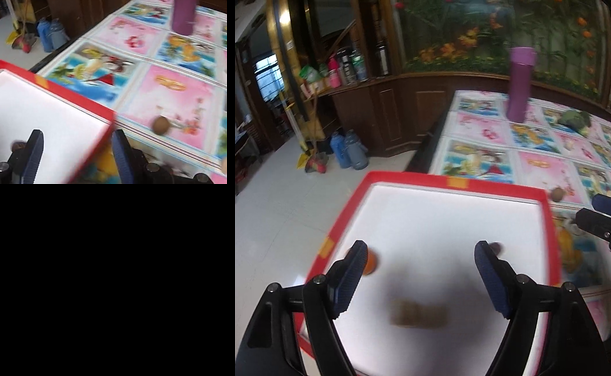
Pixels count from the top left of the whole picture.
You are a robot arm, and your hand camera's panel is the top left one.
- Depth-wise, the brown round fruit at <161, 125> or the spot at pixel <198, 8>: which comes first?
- The brown round fruit at <161, 125>.
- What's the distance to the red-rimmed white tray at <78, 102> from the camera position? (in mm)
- 214 mm.
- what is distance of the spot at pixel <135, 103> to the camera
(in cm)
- 25.1 cm.
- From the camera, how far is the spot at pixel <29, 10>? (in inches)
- 67.8 in.
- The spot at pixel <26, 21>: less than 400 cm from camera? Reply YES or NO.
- YES.
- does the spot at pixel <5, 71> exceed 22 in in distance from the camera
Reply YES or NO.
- NO.
